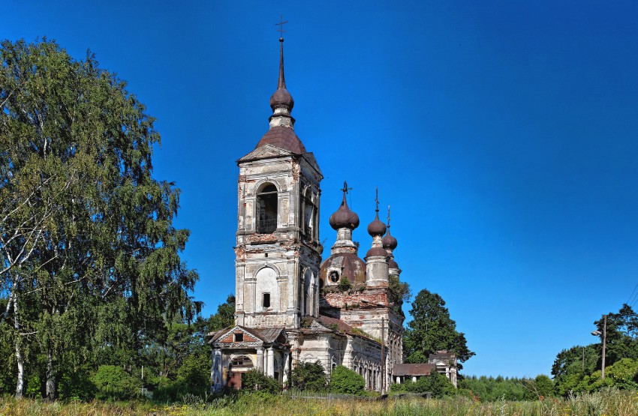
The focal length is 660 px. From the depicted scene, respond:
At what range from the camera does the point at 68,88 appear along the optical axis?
74.3ft

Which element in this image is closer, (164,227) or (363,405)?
(363,405)

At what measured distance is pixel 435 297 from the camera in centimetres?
6675

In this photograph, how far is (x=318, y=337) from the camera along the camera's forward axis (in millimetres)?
37938

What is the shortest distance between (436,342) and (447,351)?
59.4 inches

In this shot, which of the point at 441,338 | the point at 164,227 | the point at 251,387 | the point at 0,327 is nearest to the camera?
the point at 0,327

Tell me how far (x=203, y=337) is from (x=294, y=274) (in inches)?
971

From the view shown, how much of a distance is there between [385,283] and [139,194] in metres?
30.3

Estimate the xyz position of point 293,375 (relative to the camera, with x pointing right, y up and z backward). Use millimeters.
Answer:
(-1364, -9078, -35781)

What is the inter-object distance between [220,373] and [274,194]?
1175 cm

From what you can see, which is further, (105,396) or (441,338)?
(441,338)

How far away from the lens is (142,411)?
58.5 ft

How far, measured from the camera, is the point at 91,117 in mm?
22984

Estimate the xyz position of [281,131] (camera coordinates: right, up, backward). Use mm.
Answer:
(-2366, 4780, -41188)

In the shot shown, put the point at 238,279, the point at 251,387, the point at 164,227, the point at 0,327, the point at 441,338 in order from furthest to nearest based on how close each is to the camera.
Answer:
the point at 441,338 > the point at 238,279 > the point at 251,387 > the point at 164,227 > the point at 0,327

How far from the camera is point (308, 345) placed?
38.0 metres

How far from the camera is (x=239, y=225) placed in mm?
39594

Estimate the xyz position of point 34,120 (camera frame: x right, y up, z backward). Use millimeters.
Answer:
(-9519, 2935, -22047)

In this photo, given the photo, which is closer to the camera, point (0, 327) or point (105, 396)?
point (0, 327)

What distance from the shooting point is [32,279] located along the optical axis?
19969 mm

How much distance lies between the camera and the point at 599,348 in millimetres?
47969

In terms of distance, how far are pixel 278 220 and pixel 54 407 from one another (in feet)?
77.5

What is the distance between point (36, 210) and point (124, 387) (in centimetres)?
1479
